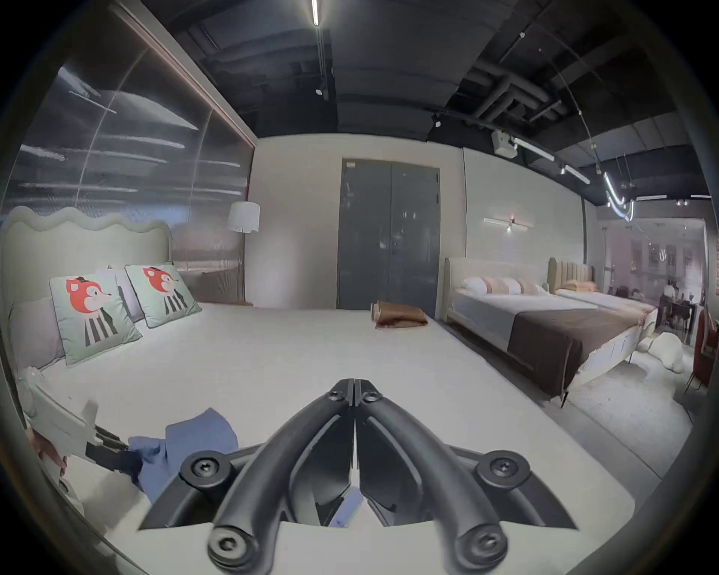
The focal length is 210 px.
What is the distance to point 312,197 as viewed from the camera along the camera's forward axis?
2.75m

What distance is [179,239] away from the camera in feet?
4.76

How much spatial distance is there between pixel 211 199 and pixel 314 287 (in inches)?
69.11

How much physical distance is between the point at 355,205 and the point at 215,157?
192.1 centimetres

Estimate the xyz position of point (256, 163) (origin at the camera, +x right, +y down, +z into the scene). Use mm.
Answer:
(-1567, -1895, 2631)

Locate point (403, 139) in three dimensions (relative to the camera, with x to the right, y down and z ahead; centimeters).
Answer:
(65.5, -224.5, 266.7)

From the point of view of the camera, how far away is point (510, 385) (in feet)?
1.58

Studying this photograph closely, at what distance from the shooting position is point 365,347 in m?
0.78

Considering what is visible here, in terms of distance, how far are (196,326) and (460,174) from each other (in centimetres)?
362.9

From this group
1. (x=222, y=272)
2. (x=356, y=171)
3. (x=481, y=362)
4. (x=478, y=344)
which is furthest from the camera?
(x=356, y=171)

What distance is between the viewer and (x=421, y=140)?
2656 mm

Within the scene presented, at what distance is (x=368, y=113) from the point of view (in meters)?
2.15

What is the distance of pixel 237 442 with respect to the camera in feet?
0.92

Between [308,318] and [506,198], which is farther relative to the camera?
[506,198]

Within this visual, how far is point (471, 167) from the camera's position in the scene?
9.003 ft

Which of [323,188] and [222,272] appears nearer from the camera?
[222,272]

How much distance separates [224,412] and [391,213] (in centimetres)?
290.0

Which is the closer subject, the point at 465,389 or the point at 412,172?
the point at 465,389

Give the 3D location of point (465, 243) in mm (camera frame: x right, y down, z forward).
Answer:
(1595, -674, 2912)

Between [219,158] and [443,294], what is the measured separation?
3495 millimetres

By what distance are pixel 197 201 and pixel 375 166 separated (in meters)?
2.33

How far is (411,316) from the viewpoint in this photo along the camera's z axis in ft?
3.46

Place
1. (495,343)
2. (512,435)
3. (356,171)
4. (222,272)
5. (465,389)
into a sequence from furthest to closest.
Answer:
(356,171) > (222,272) > (495,343) > (465,389) > (512,435)
